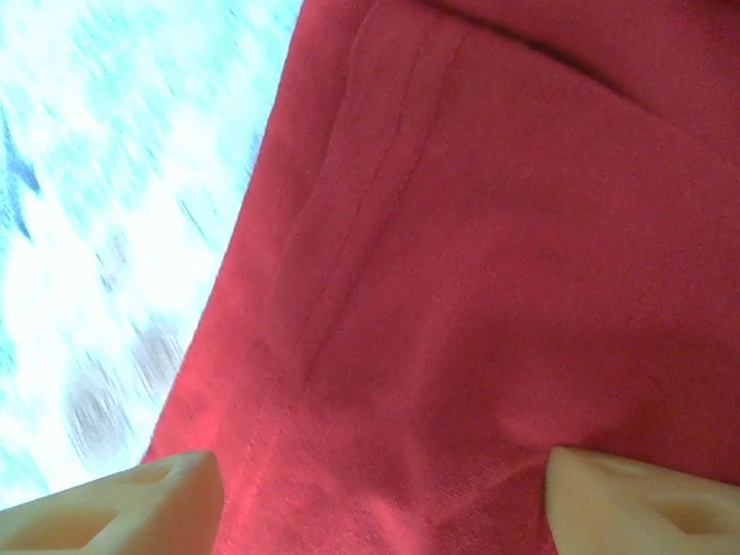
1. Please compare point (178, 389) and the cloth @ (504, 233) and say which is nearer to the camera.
the cloth @ (504, 233)
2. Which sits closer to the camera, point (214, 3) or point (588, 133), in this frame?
point (588, 133)
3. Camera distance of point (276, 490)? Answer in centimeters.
12.1 cm
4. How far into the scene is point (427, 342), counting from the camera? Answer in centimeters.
10.3 cm
